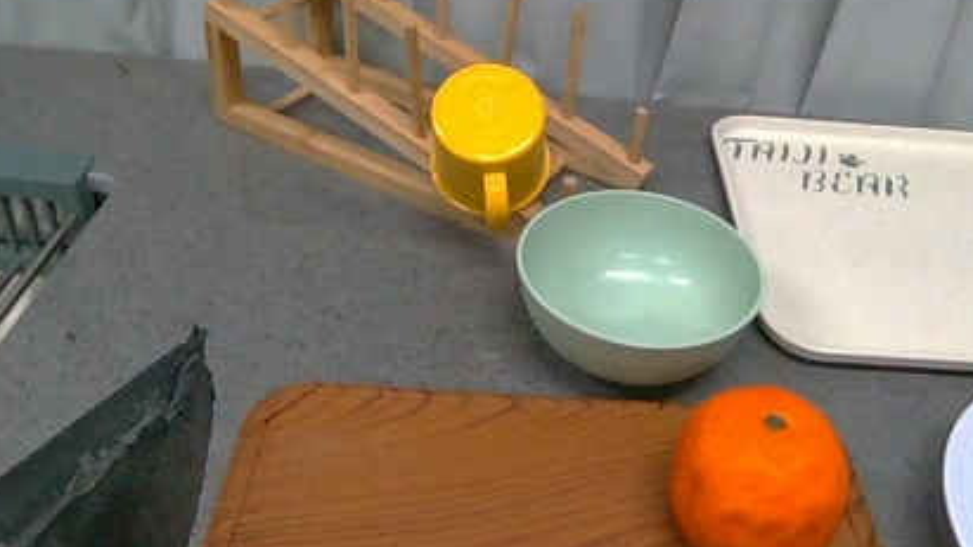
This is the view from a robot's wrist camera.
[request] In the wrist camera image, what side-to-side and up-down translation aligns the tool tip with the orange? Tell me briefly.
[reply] Roughly 90 mm to the right and 214 mm down.
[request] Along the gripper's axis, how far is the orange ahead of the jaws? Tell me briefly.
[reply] The orange: 193 mm.
